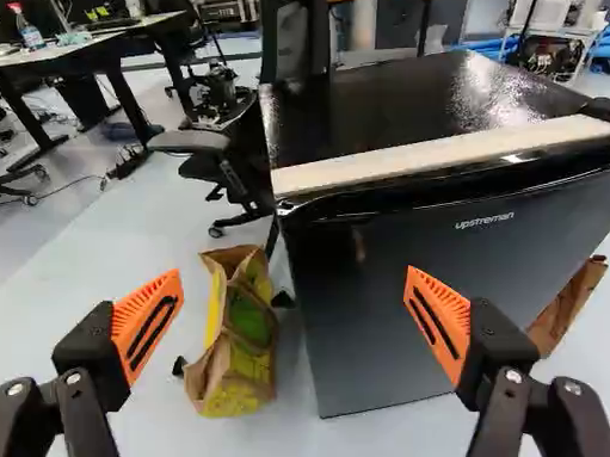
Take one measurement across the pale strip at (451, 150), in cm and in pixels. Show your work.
Physical size: about 41.0 cm
Endpoints: (272, 184), (609, 122)
Size in the image = sqrt((609 - 272)^2 + (184 - 122)^2) = 343 px
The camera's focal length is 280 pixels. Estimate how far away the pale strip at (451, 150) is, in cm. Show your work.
Depth = focal length * physical size / size in the image = 280 * 41.0 / 343 = 33.5 cm
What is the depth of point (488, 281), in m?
0.42
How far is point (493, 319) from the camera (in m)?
0.12
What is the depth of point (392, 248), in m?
0.34
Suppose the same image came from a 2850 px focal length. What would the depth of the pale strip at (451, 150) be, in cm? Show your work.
Depth = focal length * physical size / size in the image = 2850 * 41.0 / 343 = 340.7 cm
